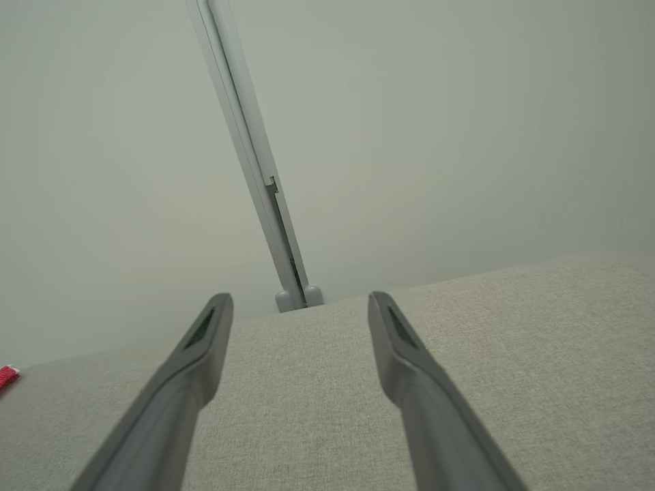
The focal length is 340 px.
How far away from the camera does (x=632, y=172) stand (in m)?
0.702

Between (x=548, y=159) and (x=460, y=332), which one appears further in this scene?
(x=548, y=159)

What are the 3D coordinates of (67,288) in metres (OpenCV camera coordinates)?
(-0.657, 0.107, 0.781)

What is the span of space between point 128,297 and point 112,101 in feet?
1.475

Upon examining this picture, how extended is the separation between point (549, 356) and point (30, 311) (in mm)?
1106

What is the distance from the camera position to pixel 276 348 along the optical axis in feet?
1.203

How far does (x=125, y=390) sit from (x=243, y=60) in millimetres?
574

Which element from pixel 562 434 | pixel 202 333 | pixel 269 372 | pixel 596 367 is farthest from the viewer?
pixel 269 372

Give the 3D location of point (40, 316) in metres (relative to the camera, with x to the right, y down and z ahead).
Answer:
(-0.768, 0.188, 0.810)

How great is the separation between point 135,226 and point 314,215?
407mm

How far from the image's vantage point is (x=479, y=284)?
0.427 meters

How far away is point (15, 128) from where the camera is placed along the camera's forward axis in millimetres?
647

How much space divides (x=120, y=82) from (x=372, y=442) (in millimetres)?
738

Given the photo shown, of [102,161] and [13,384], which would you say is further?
[102,161]

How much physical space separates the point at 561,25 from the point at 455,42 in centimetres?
17.7

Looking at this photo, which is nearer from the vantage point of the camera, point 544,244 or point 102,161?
point 102,161

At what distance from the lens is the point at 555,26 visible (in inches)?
24.24

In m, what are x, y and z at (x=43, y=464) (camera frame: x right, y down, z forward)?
(-0.264, 0.203, 0.266)

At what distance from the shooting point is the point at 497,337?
0.316 meters

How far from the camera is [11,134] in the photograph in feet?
2.133

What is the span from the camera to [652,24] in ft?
2.016

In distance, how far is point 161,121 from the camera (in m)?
0.655

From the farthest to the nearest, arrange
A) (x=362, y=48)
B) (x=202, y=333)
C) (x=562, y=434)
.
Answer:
(x=362, y=48) → (x=562, y=434) → (x=202, y=333)
